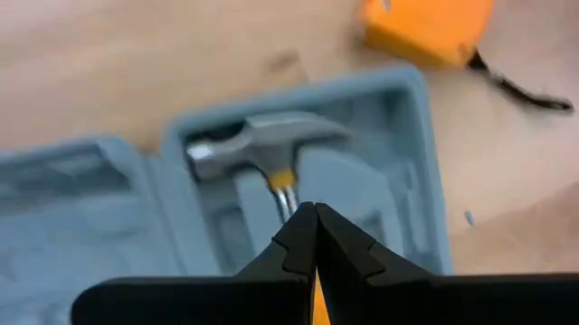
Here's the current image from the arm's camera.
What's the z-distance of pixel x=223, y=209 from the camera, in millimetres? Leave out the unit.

137

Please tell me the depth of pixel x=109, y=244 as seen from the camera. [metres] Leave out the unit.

0.135

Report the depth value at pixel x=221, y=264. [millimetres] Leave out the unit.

132

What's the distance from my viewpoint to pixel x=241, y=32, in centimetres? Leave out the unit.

14.2

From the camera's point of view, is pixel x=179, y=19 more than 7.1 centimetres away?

Yes

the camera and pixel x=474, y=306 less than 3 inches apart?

Yes

